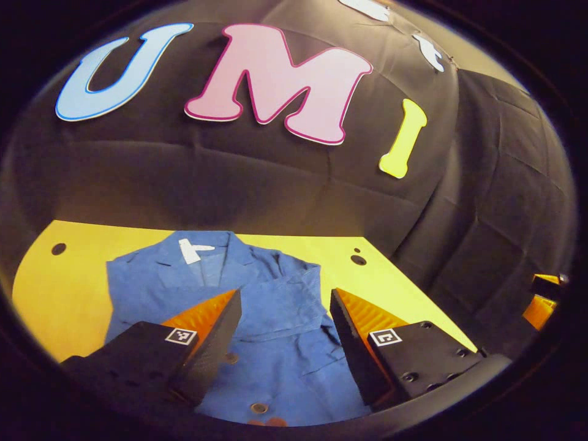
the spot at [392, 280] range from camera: 0.44 metres
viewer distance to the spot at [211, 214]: 0.44 metres
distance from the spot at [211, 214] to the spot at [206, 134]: 0.21 metres
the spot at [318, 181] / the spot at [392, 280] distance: 0.34 metres
